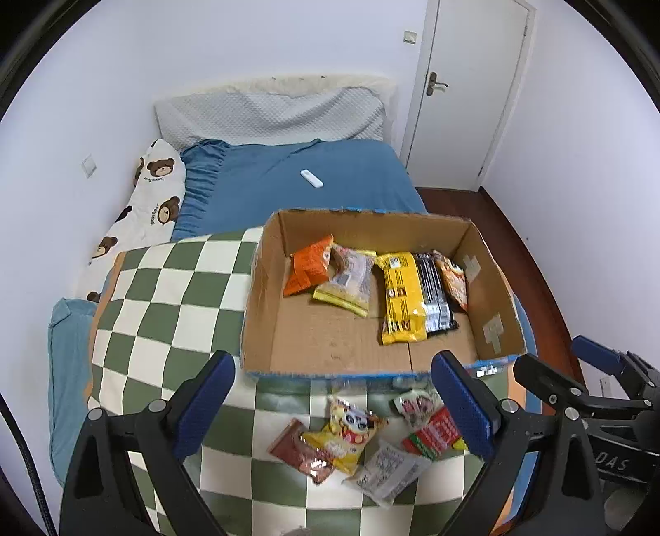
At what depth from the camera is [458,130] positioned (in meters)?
1.492

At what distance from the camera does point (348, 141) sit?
1.373 m

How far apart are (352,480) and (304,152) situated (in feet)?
4.679

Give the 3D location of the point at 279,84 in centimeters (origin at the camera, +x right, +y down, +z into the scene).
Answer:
(-28.9, -110.1, 109.7)

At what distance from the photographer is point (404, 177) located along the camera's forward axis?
119.0cm

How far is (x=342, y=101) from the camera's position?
1211mm

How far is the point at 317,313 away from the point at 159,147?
1328 mm

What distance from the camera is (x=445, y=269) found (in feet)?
1.222

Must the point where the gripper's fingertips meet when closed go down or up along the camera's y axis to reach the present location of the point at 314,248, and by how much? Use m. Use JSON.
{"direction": "up", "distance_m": 0.082}

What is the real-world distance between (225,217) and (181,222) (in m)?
0.213

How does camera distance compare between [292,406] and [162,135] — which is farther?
[162,135]

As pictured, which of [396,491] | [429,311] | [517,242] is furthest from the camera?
[517,242]

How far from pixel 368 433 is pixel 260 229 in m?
0.393

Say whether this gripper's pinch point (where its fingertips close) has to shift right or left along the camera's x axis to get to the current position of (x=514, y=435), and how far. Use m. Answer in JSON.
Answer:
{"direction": "right", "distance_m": 0.055}

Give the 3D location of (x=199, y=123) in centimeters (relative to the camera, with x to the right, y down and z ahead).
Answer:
(-79.6, -93.9, 116.4)

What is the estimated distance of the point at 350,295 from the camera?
0.363m

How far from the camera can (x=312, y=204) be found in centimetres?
104.3

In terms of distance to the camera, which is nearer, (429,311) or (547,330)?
(429,311)

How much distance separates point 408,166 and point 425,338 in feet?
5.793

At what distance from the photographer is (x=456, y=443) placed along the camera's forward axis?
266 mm

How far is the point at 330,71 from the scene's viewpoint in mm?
1093

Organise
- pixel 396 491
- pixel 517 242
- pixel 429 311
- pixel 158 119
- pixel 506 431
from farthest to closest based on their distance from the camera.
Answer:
pixel 517 242
pixel 158 119
pixel 429 311
pixel 396 491
pixel 506 431

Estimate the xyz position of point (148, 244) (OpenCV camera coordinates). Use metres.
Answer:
(-0.755, -0.146, 0.844)

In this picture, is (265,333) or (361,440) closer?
(361,440)

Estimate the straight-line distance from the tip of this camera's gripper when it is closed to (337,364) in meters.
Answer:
0.212

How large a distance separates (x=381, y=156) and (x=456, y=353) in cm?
125.8

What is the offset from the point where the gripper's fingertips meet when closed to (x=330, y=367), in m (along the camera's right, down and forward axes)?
(-0.001, 0.082, 0.193)
